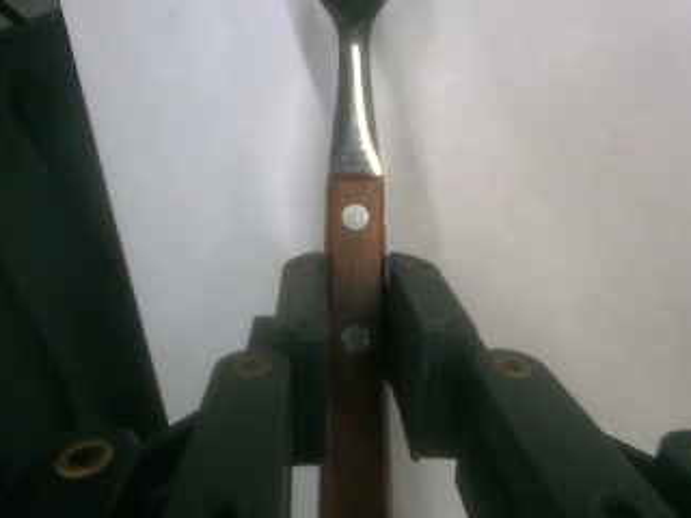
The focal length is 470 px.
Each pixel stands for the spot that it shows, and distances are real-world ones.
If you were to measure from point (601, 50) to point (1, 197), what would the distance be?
0.741ft

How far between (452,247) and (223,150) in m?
0.07

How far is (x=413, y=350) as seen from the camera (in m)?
0.07

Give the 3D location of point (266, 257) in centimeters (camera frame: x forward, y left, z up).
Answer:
(13.4, 2.3, 0.0)

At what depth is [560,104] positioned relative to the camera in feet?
0.45

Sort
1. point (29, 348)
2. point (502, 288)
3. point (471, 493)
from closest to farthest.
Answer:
point (471, 493) → point (502, 288) → point (29, 348)

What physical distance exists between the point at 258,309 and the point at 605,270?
9.5 cm

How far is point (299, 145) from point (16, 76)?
0.18m

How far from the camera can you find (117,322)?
0.592ft

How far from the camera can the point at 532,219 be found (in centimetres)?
13.2

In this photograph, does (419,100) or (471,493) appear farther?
(419,100)

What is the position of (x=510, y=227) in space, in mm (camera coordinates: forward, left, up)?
(132, -45, 9)

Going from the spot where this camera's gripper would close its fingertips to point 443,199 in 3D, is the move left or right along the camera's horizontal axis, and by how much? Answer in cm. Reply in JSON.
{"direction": "right", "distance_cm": 2.6}

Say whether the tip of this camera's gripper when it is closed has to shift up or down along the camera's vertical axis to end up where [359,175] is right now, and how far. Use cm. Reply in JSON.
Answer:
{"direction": "up", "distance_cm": 2.3}

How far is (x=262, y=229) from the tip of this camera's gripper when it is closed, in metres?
0.04

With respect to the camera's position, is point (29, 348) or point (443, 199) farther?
point (29, 348)

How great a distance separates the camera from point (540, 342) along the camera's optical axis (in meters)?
0.13

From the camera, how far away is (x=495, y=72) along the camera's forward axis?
13.8 centimetres

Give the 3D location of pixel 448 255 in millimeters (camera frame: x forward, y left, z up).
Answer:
(132, -28, 1)

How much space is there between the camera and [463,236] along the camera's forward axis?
132 millimetres

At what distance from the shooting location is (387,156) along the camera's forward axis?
5.36 inches

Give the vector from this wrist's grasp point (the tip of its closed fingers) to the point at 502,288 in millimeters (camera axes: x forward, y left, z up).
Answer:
(17, -41, -1)

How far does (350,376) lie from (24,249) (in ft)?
0.54

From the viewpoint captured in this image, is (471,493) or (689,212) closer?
(471,493)

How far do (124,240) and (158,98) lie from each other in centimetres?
4.6

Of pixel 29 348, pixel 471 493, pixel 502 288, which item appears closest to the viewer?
pixel 471 493

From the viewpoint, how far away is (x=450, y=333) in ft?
0.23
